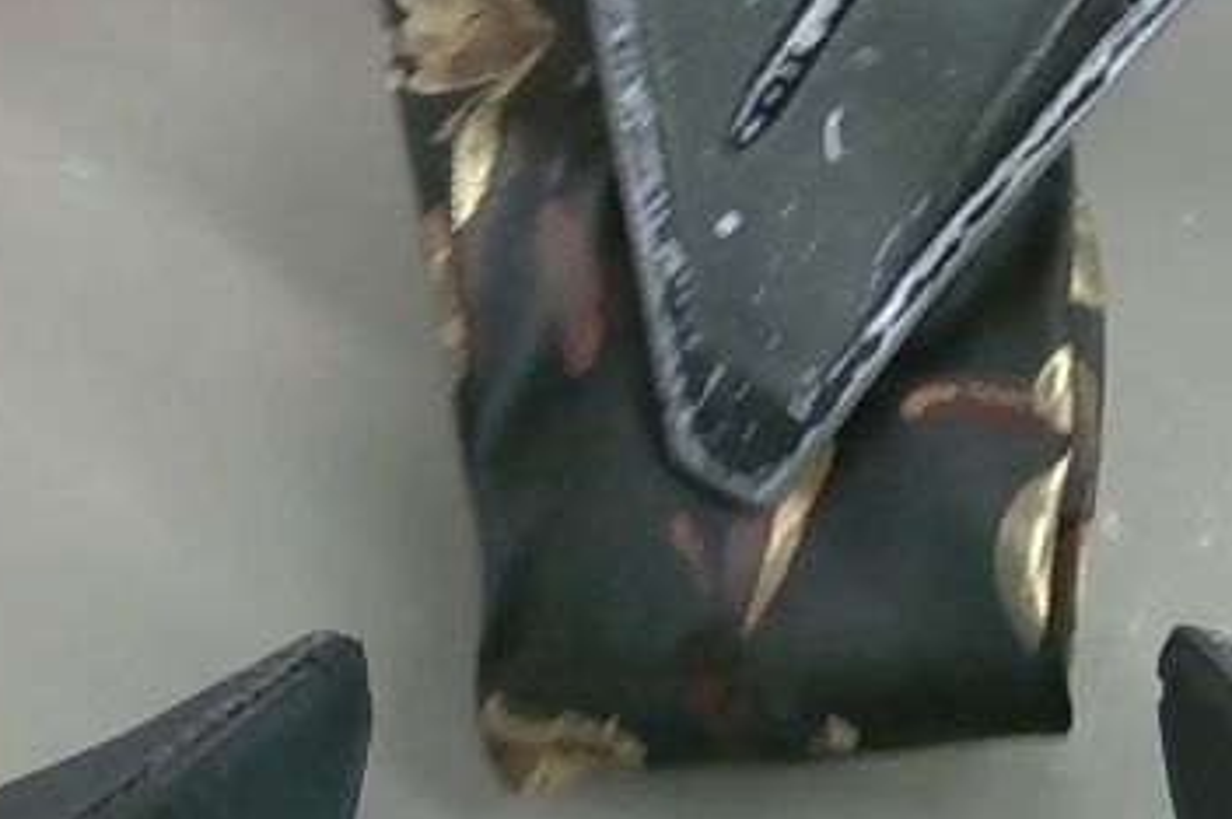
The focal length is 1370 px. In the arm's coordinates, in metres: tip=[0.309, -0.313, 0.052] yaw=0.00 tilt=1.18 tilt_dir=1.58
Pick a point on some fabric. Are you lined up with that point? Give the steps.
Fabric: pixel (890, 610)
Spot straight below the gripper: (758, 668)
Error right in the image: about 0.014 m
Error up in the image: about 0.004 m
Image right, in the arm's axes = (cos(yaw), sin(yaw)) = (cos(0.00), sin(0.00)) = (1.000, 0.000)
Image up, in the arm's axes = (-sin(yaw), cos(yaw)) = (0.000, 1.000)
Move = error right * image right + error up * image up = 0.014 * (1.000, 0.000) + 0.004 * (0.000, 1.000) = (0.014, 0.004) m
Goal = tip + move = (0.309, -0.313) + (0.014, 0.004) = (0.323, -0.309) m
Length of the move = sqrt(0.014^2 + 0.004^2) = 0.015 m
Lined up (within 0.02 m)? 0.015 < 0.02, so yes
